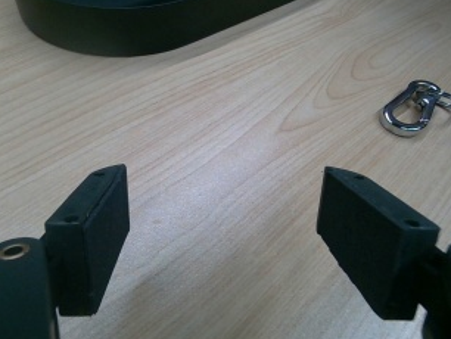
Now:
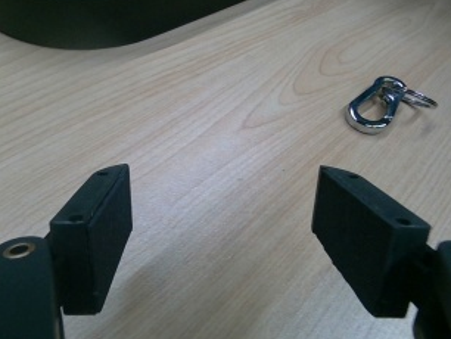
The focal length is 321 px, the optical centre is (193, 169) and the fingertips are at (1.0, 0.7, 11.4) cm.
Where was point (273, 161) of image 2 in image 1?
[311, 162]
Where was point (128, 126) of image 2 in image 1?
[171, 128]
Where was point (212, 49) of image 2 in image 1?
[246, 55]
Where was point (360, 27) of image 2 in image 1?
[389, 32]
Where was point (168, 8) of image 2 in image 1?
[204, 16]
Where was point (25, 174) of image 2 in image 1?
[77, 174]
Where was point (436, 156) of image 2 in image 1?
out of view
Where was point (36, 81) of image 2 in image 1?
[81, 87]
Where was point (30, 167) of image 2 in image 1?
[81, 166]
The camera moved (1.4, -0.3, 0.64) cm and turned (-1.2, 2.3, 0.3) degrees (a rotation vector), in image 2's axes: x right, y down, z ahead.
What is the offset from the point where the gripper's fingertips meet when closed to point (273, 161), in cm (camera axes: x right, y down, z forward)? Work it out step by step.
Match in image 1: (311, 162)
Lens distortion: small
With the camera's turn undone = (311, 162) rotated by (1.2, -2.3, -0.3) degrees = (297, 155)
Shift in x = 297 - 273 = 24 px
Pixels from centre = 297 - 193 = 104 px
Depth = (focal length * move right - pixels from centre * move ahead) / shift = (321 * 1.4 - 104 * 0.64) / 24 = (449.4 - 66.56) / 24 = 382.84 / 24 = 16.0 cm
Right of the camera = (x - centre x) * depth / focal length = (273 - 193) * 16.0 / 321 = 4.0 cm
Down from the camera = (y - centre y) * depth / focal length = (161 - 169) * 16.0 / 321 = -0.4 cm
Offset = (right, down, depth) - fingertips = (4.0, -0.4, 16.0) - (1.0, 0.7, 11.4) = (3.0, -1.1, 4.6) cm
Between the fingers? no
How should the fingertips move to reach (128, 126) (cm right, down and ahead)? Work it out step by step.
Match in image 1: (171, 128)
Lens distortion: small
With the camera's turn undone = (171, 128) rotated by (1.2, -2.3, -0.3) degrees = (158, 121)
Shift in x = 158 - 128 = 30 px
Pixels from centre = 158 - 193 = -35 px
Depth = (focal length * move right - pixels from centre * move ahead) / shift = (321 * 1.4 - (-35) * 0.64) / 30 = (449.4 - (-22.4)) / 30 = 471.8 / 30 = 15.7 cm
Right of the camera = (x - centre x) * depth / focal length = (128 - 193) * 15.7 / 321 = -3.2 cm
Down from the camera = (y - centre y) * depth / focal length = (126 - 169) * 15.7 / 321 = -2.1 cm
Offset = (right, down, depth) - fingertips = (-3.2, -2.1, 15.7) - (1.0, 0.7, 11.4) = (-4.2, -2.8, 4.3) cm
Between the fingers? no
